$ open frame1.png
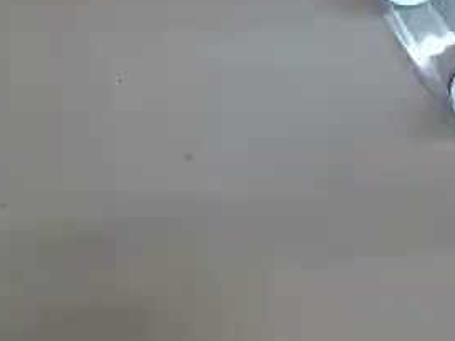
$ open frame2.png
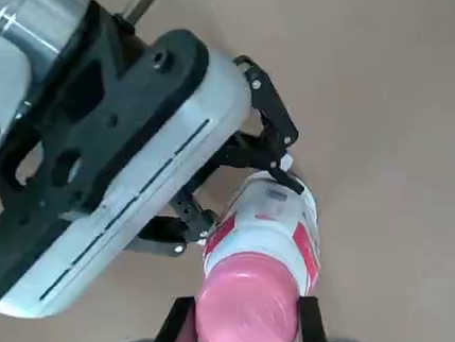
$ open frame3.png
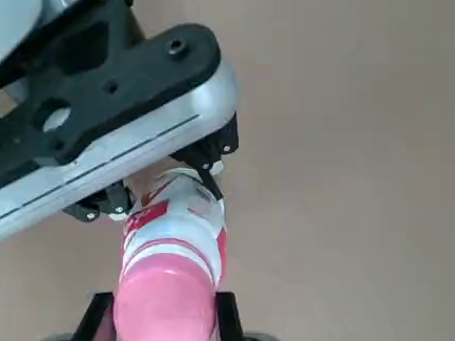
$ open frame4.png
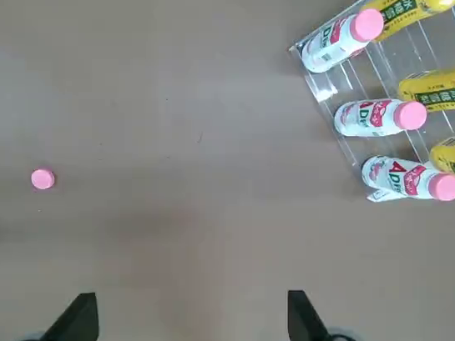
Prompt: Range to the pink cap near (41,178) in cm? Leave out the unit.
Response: 60.2

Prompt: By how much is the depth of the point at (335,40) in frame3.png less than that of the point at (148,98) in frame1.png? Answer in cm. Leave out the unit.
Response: 30.4

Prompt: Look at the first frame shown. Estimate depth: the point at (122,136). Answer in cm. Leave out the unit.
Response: 64.4

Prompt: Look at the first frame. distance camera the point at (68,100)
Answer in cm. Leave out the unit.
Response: 63.9

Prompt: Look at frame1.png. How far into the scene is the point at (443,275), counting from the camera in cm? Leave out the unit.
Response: 66.8

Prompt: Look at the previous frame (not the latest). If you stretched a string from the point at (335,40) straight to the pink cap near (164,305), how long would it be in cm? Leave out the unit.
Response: 27.4

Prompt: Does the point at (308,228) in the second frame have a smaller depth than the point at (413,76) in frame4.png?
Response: yes

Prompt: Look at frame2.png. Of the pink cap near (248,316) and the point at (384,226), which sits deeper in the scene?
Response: point at (384,226)

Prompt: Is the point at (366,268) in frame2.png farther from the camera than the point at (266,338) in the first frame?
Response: no

